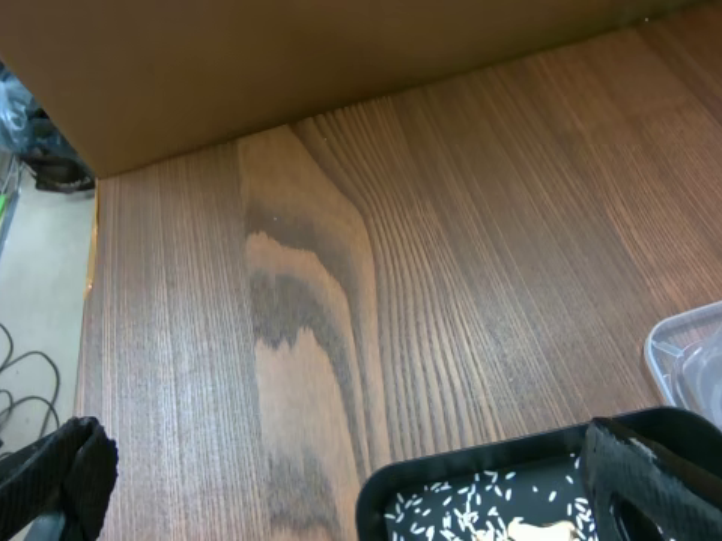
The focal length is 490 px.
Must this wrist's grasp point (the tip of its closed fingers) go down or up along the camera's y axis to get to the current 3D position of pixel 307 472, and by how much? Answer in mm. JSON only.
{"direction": "down", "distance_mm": 93}

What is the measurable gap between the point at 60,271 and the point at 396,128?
1.37 m

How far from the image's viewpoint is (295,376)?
0.34 m

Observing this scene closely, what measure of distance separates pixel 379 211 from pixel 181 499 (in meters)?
0.25

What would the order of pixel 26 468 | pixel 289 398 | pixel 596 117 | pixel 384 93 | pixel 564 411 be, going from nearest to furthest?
pixel 26 468 → pixel 564 411 → pixel 289 398 → pixel 596 117 → pixel 384 93

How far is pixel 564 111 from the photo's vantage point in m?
0.41

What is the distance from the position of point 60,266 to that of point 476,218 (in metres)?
1.45

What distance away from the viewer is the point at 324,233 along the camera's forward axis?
38.9cm

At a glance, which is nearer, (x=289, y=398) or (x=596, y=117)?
(x=289, y=398)

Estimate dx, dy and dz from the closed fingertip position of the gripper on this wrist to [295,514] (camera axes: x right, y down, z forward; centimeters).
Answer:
(-3.6, 11.4, 19.8)

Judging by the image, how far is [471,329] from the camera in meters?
0.33

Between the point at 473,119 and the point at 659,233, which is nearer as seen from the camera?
the point at 659,233

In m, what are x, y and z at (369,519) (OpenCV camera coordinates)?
(0.004, 0.134, 0.261)

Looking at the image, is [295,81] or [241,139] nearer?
[295,81]

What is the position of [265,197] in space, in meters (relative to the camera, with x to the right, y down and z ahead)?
(-0.082, -0.063, 0.418)

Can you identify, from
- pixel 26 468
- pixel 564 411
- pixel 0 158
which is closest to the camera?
pixel 26 468

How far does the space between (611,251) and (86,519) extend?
1.119 feet

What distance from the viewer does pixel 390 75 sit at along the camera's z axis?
436mm

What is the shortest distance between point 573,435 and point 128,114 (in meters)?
0.41

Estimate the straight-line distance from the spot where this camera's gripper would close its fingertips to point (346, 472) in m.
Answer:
0.22

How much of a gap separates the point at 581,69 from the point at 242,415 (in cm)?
39.5

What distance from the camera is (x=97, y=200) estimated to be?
0.45 m

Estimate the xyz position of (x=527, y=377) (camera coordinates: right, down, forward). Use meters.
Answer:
(0.104, 0.067, 0.308)

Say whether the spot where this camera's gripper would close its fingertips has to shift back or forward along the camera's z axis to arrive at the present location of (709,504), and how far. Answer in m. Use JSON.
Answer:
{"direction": "back", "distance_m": 0.032}

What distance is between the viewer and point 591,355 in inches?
12.11

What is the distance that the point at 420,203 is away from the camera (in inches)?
15.20

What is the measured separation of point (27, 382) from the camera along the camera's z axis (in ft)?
4.14
